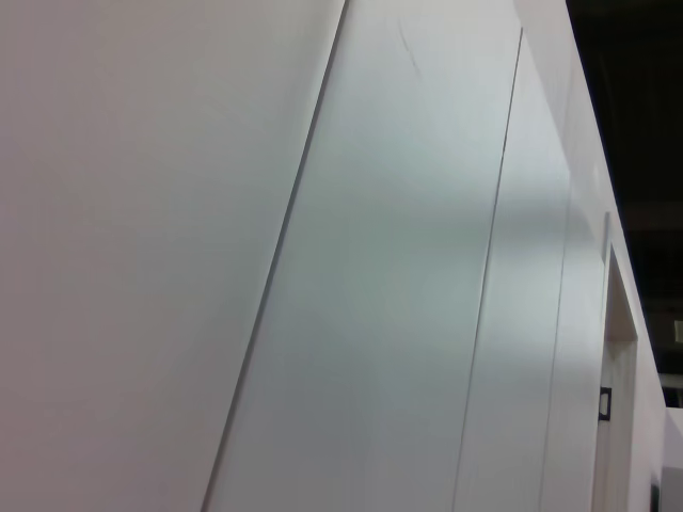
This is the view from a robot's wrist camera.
Input: What's the camera's distance to the surface at x=323, y=333? In centimetres, please. Format: JSON
Output: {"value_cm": 45.5}
Input: how far away is the surface at x=76, y=314 from the camera in this shot
In centimetres, please. Format: JSON
Output: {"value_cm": 28.5}
Input: Less than 270 centimetres between the lens and the surface at x=569, y=258? Format: JSON
Output: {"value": true}
Input: In the actual world, the surface at x=248, y=367 is how far from the surface at x=44, y=356? In centimetres, please. Format: JSON
Output: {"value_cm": 13.2}
Input: Estimate the distance between the camera and the surface at x=248, y=367. In centimetres, please. Format: JSON
Output: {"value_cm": 38.1}
Input: What's the range from the camera to the surface at x=543, y=101? In centimetres, please. Format: JSON
Output: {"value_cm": 108.5}
Input: Depth estimate for the surface at x=374, y=223, please. In centimetres, please. Format: JSON
Output: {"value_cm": 52.9}
Input: Could you tell me how far apart the surface at x=323, y=333 and the surface at x=569, y=258 really are? In centimetres, please. Format: JSON
Output: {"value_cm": 90.0}
